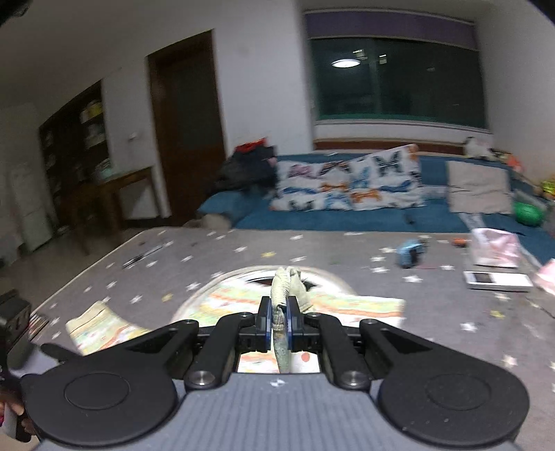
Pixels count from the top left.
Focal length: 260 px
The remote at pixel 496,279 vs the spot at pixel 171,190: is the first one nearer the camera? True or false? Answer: True.
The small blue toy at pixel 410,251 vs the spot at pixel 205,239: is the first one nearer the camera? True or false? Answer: True.
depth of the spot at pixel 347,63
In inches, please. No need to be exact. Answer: 88 in.
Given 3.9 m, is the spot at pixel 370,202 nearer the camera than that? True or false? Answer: True.
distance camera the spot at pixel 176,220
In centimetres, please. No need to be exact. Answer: 284 cm.
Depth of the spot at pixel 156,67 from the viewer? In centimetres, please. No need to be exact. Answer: 214 cm.
